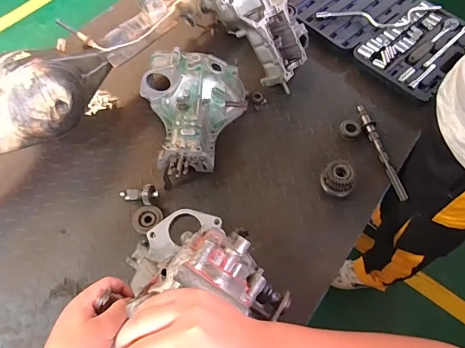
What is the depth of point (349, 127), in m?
1.035
